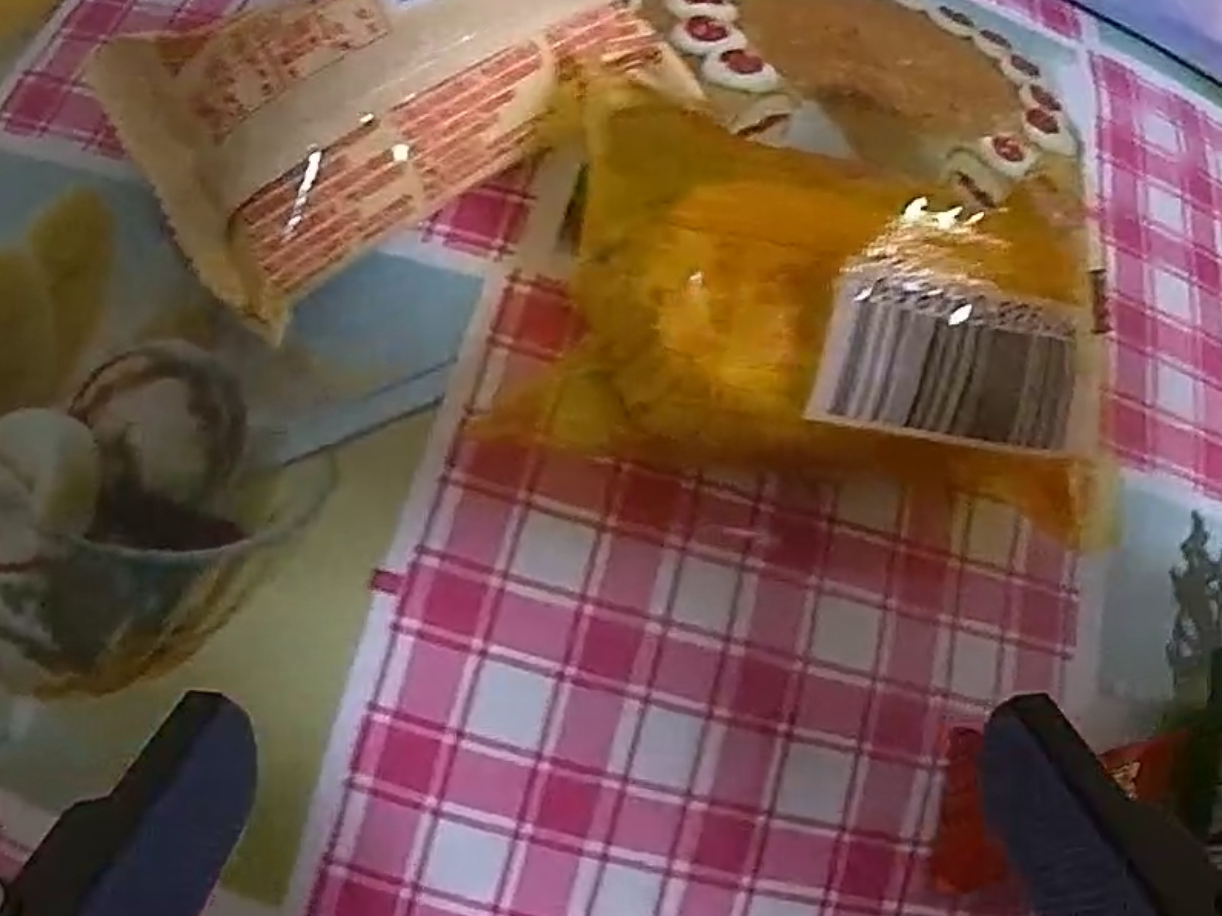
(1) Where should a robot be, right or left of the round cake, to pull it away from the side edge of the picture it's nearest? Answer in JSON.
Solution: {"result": "left"}
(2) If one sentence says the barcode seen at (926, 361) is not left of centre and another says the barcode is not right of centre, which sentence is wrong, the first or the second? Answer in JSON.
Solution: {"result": "the second"}
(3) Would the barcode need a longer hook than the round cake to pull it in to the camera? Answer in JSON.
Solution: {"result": "no"}
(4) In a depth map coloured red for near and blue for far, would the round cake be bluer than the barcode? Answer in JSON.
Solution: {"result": "yes"}
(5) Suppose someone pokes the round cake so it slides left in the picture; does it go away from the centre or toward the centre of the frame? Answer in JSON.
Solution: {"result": "toward the centre"}
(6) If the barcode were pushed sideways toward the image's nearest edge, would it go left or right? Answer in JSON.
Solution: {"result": "right"}
